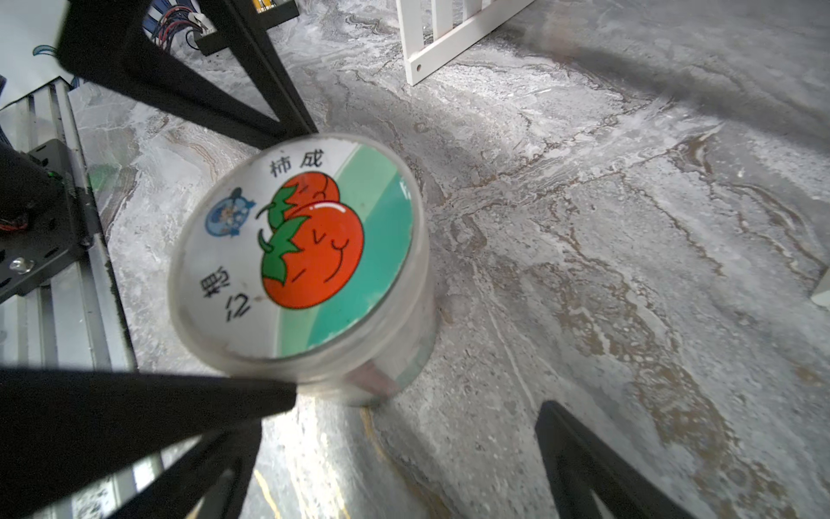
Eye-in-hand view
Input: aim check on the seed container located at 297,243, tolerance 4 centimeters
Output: no
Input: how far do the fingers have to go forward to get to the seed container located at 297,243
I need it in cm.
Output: 2.3
